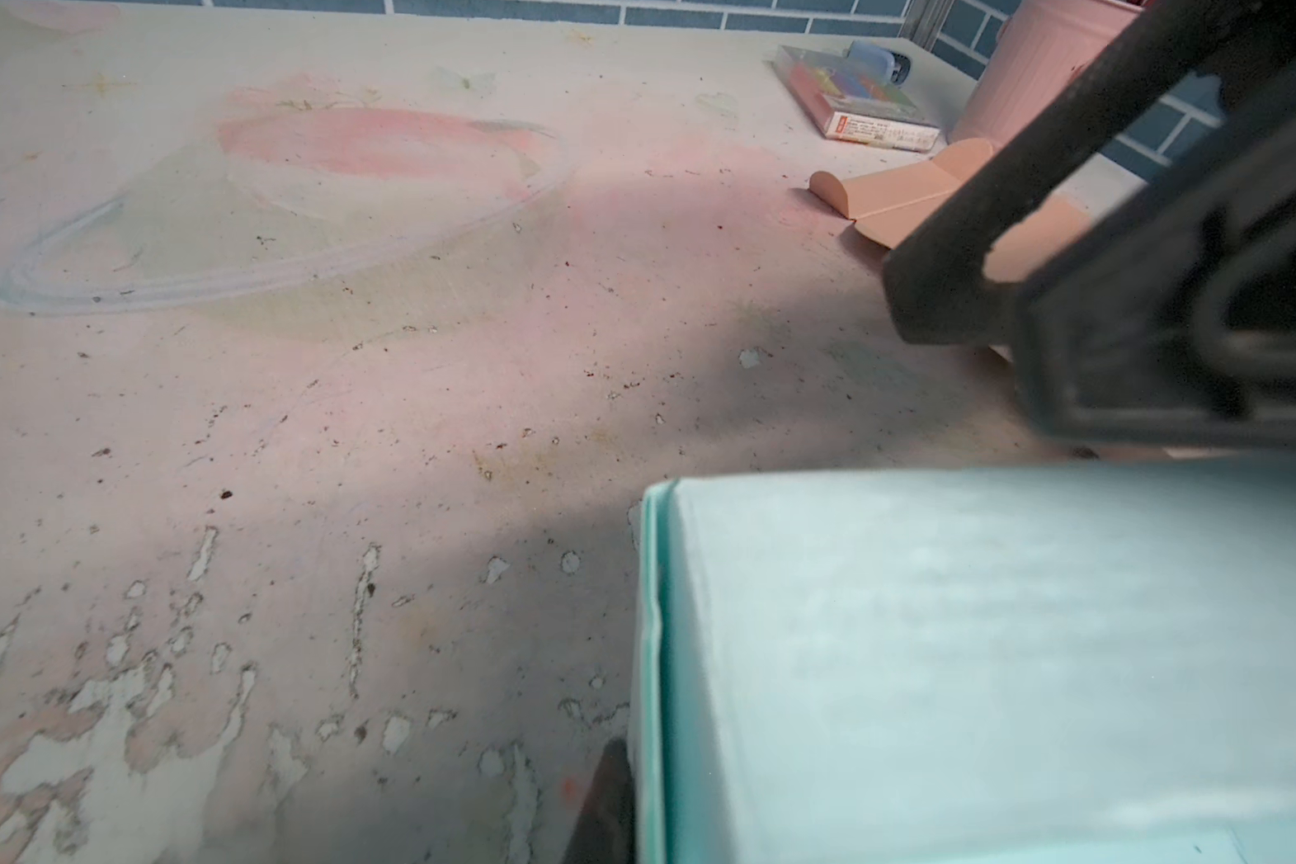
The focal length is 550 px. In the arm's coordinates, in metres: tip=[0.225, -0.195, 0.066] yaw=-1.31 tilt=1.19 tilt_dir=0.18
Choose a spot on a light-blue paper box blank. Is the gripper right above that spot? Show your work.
Light-blue paper box blank: pixel (1076, 675)
Going straight down, the gripper lands at: (645, 763)
Error right in the picture: about 0.035 m
Error up in the picture: about -0.003 m
Picture right, in the arm's axes = (cos(yaw), sin(yaw)) = (cos(-1.31), sin(-1.31)) = (0.258, -0.966)
Picture up, in the arm's axes = (-sin(yaw), cos(yaw)) = (0.966, 0.258)
Move = error right * picture right + error up * picture up = 0.035 * (0.258, -0.966) + (-0.003) * (0.966, 0.258) = (0.006, -0.035) m
New position = tip + move = (0.225, -0.195) + (0.006, -0.035) = (0.231, -0.230) m
Length of the move = sqrt(0.006^2 + (-0.035)^2) = 0.036 m
Lined up (within 0.02 m)? 0.036 >= 0.02, so no
